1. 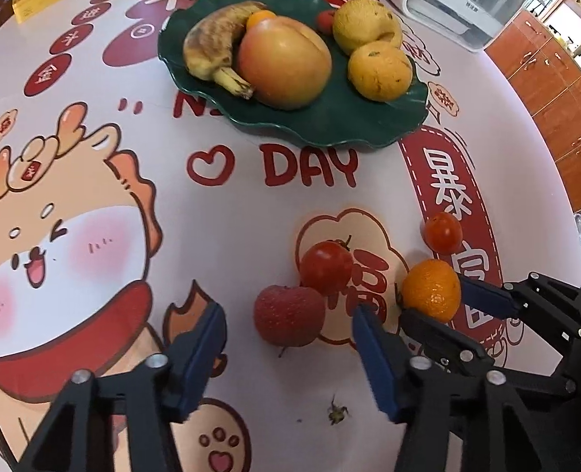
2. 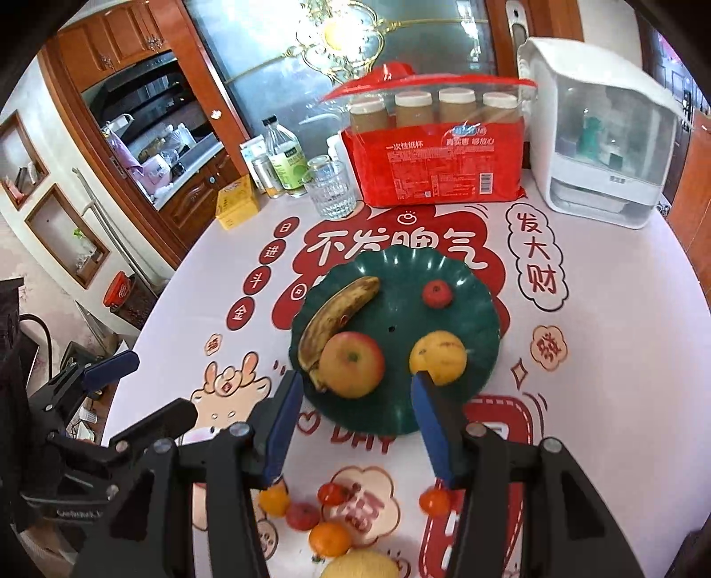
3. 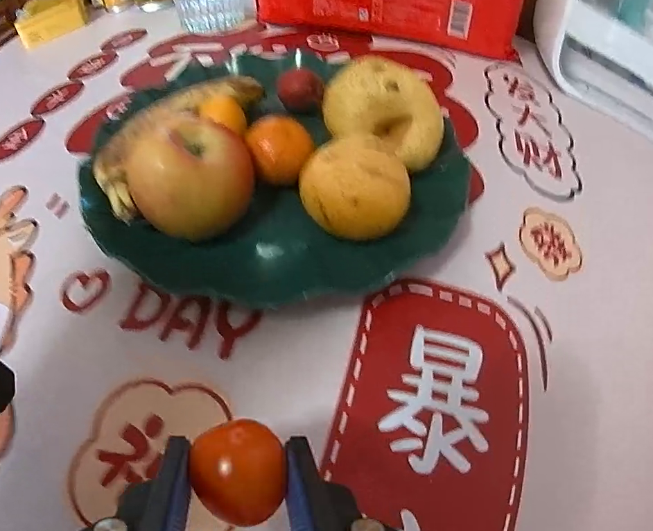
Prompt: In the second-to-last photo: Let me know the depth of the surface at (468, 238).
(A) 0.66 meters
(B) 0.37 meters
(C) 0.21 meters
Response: B

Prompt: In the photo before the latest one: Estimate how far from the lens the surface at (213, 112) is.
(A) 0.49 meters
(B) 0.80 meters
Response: A

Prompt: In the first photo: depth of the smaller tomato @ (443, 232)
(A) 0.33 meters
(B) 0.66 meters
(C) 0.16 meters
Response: C

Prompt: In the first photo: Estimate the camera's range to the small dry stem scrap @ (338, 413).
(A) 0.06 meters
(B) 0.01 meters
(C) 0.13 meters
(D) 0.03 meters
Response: C

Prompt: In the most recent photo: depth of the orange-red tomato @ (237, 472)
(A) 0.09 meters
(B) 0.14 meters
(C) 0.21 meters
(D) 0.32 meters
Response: A

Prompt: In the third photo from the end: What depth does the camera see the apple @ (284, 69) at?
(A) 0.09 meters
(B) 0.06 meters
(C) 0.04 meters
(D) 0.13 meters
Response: D

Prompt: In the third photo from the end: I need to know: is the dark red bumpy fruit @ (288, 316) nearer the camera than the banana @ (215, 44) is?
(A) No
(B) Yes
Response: B

